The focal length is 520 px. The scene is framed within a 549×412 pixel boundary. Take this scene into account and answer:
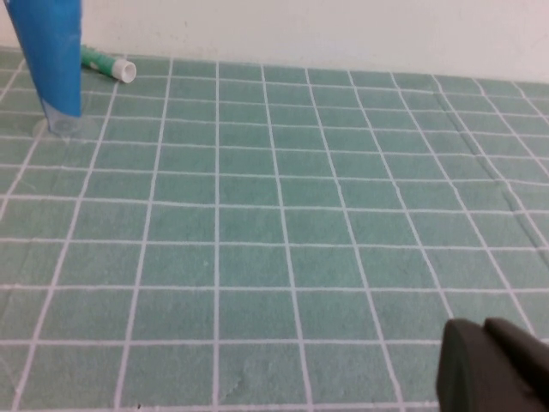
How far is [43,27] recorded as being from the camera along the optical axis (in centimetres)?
36.7

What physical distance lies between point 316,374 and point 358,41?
0.42 meters

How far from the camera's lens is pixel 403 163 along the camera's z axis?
0.46 meters

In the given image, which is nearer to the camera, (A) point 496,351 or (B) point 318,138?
(A) point 496,351

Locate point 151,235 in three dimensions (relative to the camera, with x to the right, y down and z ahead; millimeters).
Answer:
(-80, 16, 357)

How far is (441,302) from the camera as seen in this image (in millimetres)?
341

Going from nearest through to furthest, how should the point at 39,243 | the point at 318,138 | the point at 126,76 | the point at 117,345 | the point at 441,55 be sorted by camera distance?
the point at 117,345, the point at 39,243, the point at 318,138, the point at 126,76, the point at 441,55

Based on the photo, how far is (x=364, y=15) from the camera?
57.0 cm

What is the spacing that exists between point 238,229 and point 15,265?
144mm

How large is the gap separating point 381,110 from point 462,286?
0.24 metres

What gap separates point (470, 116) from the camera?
0.55 metres

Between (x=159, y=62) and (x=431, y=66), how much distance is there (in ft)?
1.03

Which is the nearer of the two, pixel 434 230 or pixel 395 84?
pixel 434 230

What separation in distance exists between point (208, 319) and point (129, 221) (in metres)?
0.10

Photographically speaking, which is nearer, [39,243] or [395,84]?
[39,243]

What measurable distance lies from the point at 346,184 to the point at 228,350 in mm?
190

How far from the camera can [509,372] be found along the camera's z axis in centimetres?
8.9

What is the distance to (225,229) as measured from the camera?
0.37m

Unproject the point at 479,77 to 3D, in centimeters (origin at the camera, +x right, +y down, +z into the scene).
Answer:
(25.3, -16.2, 62.6)

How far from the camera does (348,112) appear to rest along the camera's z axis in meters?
0.53

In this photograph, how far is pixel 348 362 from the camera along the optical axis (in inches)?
11.71

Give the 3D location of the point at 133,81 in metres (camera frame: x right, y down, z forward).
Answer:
(-0.135, -0.132, 0.524)

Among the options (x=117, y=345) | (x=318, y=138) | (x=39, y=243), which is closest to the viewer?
(x=117, y=345)
